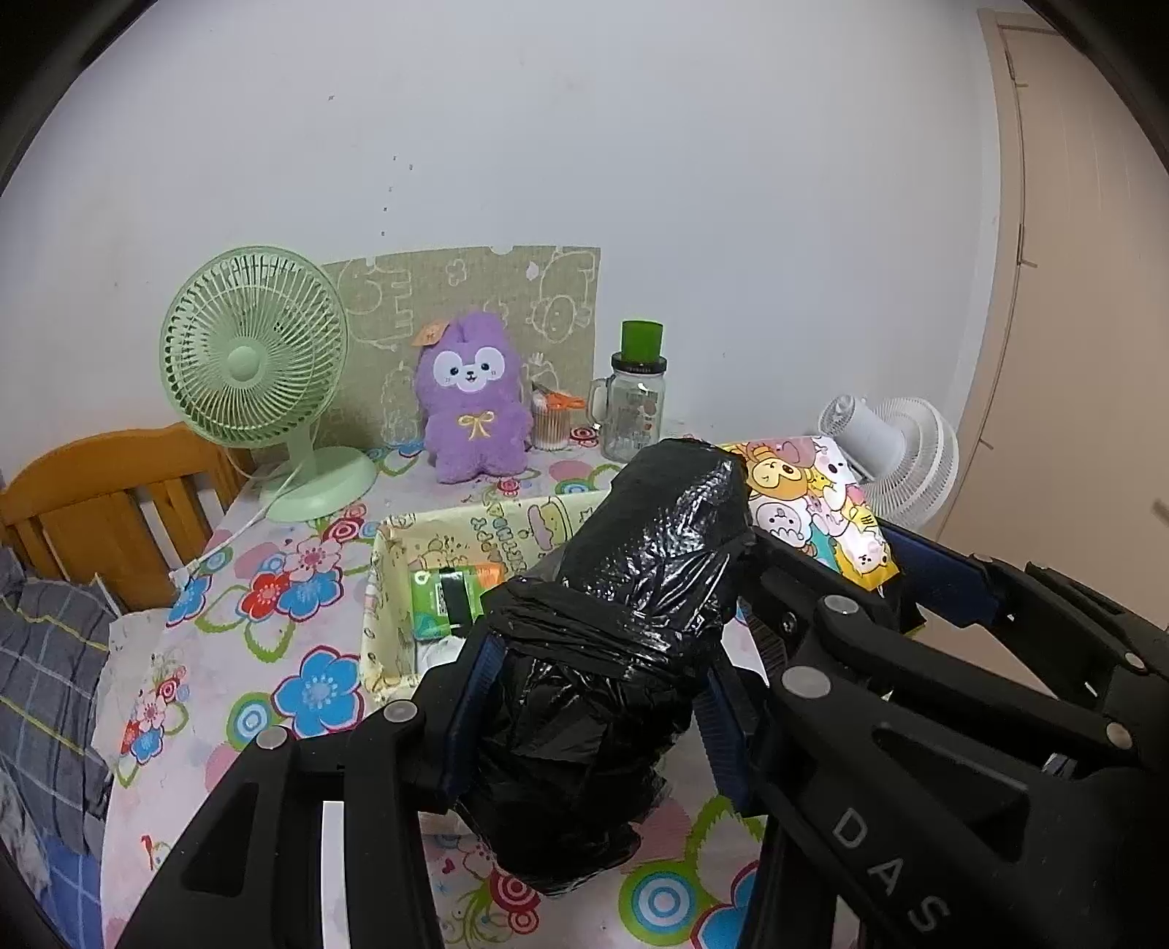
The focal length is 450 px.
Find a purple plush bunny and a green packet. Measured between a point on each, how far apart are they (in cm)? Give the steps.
Purple plush bunny: at (476, 402), depth ≈ 51.9 cm
Green packet: at (438, 596), depth ≈ 31.3 cm
Offset in the image plane ≈ 19.4 cm
Depth offset = 51.9 − 31.3 = 20.6 cm
Total distance = √(offset in the image plane² + depth offset²) = √(19.4² + 20.6²) = 28.3 cm
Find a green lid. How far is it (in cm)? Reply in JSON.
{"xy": [642, 341], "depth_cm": 52.3}
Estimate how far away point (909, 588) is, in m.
0.109
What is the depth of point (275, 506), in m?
0.456
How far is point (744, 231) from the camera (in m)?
0.588
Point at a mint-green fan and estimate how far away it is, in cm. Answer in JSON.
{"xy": [256, 358], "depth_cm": 31.6}
